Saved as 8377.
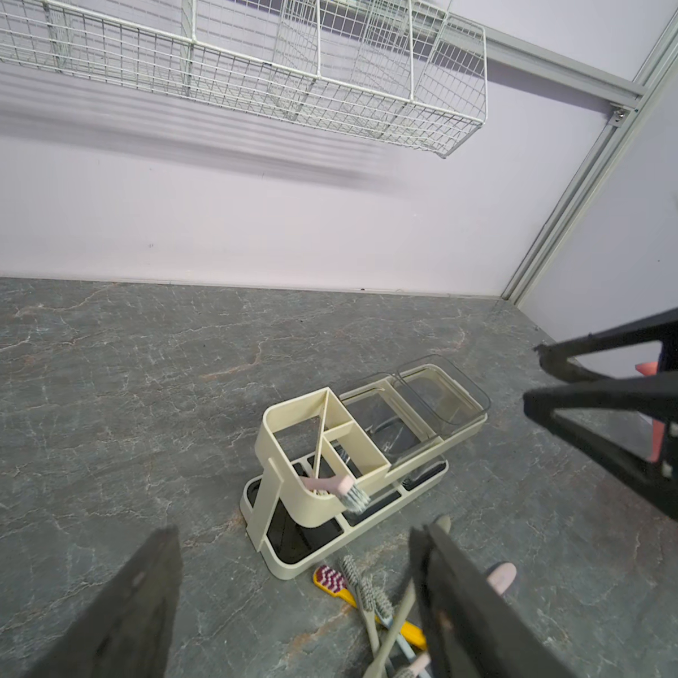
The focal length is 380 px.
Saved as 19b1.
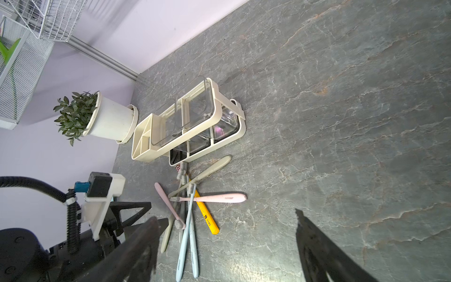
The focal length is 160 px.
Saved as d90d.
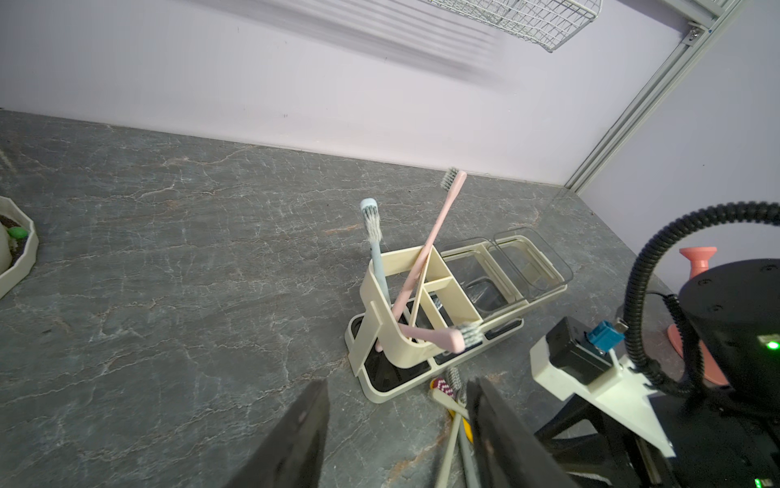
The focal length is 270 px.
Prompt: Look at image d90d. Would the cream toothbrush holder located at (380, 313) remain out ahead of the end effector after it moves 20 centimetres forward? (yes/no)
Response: No.

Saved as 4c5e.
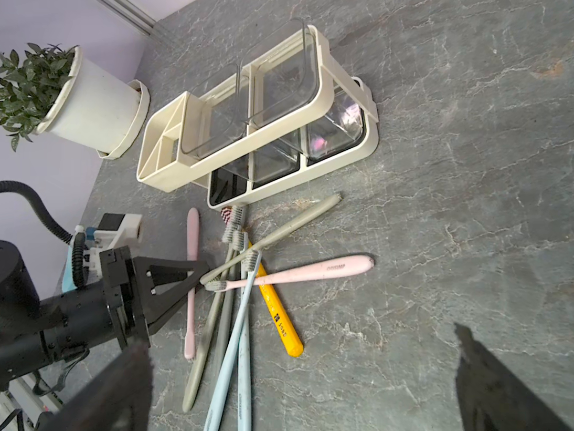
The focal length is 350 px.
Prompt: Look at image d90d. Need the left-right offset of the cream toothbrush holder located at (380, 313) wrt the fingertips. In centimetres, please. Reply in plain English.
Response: Measured sideways from the fingers, the position of the cream toothbrush holder located at (380, 313) is 1.0 centimetres left.

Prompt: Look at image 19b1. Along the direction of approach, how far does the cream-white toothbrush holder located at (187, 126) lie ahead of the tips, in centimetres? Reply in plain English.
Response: Only counting the approach direction, the cream-white toothbrush holder located at (187, 126) is forward of the fingertip plane by 19.4 centimetres.

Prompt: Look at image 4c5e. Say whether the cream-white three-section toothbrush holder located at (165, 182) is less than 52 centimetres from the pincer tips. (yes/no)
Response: Yes.

